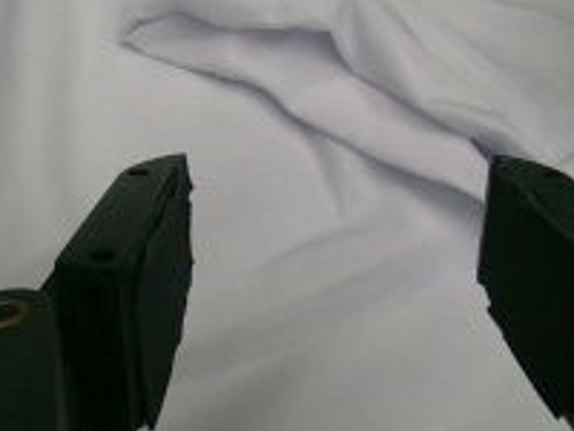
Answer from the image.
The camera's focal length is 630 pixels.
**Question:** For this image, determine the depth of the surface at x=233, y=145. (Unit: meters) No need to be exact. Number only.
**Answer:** 0.18

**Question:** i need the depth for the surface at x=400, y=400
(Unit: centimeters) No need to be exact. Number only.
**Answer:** 16

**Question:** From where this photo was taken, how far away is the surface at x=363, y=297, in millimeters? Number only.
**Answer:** 169

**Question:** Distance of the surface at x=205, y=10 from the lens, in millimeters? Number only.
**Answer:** 185

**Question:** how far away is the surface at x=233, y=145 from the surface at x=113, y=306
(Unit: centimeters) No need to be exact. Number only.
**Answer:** 12

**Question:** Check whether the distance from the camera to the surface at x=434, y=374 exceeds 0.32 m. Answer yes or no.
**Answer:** No

